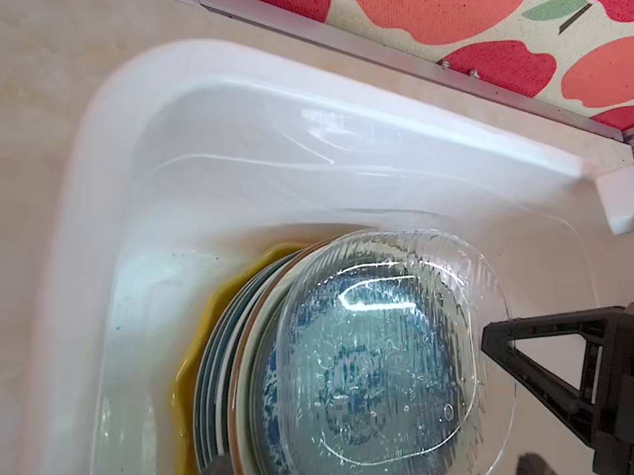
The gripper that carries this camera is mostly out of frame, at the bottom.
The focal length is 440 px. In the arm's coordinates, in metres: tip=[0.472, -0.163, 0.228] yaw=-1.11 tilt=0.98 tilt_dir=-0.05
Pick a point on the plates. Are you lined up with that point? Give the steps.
Plates: pixel (218, 379)
Spot straight below the gripper: (180, 425)
Offset right in the image ≈ 0.010 m
Offset up in the image ≈ 0.021 m
Image right, in the arm's axes = (cos(yaw), sin(yaw)) = (cos(-1.11), sin(-1.11)) = (0.445, -0.896)
Image up, in the arm's axes = (-sin(yaw), cos(yaw)) = (0.896, 0.445)
Move = offset right × image right + offset up × image up = 0.010 × (0.445, -0.896) + 0.021 × (0.896, 0.445) = (0.023, 0.000) m
Target = tip + move = (0.472, -0.163) + (0.023, 0.000) = (0.495, -0.163) m
Distance to move = √(0.023² + 0.000²) = 0.023 m
Lined up (within 0.02 m)? 0.023 ≥ 0.02, so no
